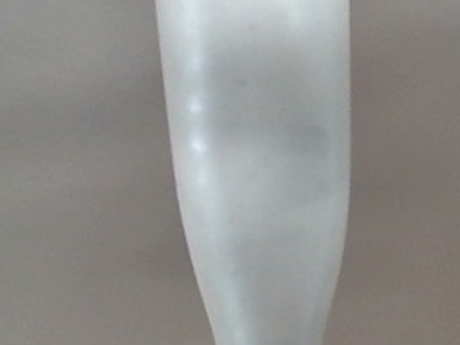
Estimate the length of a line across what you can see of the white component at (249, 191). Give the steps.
True size ≈ 4.0 cm
Opposite edges: (179, 194), (347, 189)
Size in pixels = √((347 - 179)² + (194 - 189)²) = 168 px
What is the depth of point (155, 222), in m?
0.354
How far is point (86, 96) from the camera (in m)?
0.333
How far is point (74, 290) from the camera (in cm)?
38.1
